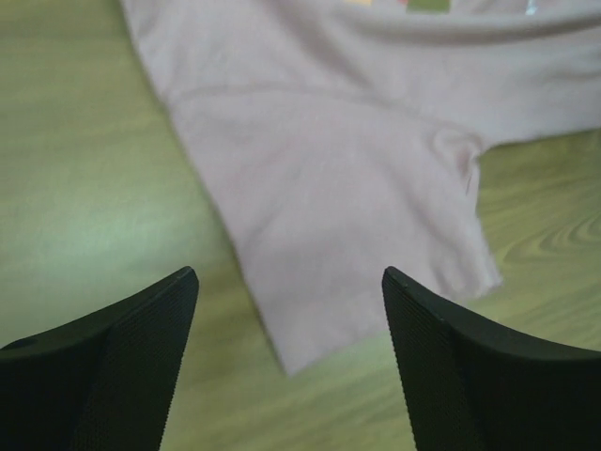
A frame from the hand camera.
Tell me the distance from the camera to pixel (250, 25). A rough figure will do. Spell it out.
Twenty-four centimetres
For this image, is the camera closer to pixel (103, 40) or not, when compared with pixel (458, 363)? True or false?
False
How far does pixel (38, 341) lie from the point of view of this shot? A rough figure will do. Spell it out.
Eight centimetres
how far away is pixel (85, 54) from the camera in this shot
A rough figure will do. Spell it out.
Twenty-two centimetres
Camera distance of pixel (421, 280)? A rough figure will do. Spell it out.
Twenty-six centimetres
